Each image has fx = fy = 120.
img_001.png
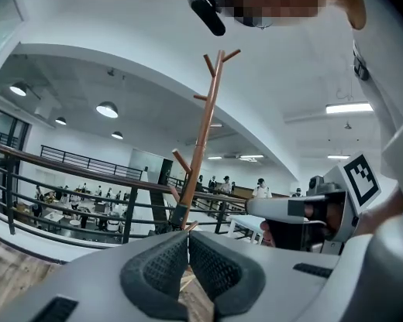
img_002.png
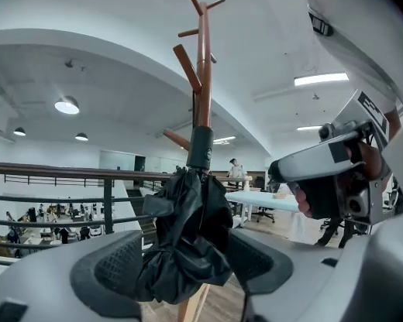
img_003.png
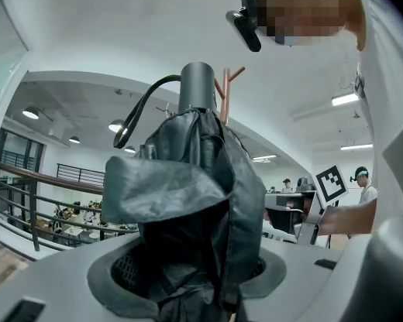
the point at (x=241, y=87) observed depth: 211 centimeters
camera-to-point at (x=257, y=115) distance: 228 centimeters
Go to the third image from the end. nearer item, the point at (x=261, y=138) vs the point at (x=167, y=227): the point at (x=167, y=227)
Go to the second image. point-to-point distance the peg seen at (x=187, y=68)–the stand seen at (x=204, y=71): 6 centimeters
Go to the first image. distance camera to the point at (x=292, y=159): 424 centimeters
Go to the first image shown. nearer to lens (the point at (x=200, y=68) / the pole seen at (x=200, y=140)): the pole seen at (x=200, y=140)
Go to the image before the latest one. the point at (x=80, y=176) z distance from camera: 60 centimeters
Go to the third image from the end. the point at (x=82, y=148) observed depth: 378 centimeters
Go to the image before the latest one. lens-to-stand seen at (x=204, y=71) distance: 23 centimeters
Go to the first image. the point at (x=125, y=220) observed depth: 92 centimeters
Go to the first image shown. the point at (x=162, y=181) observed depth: 633 centimeters
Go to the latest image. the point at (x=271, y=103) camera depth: 262 centimeters
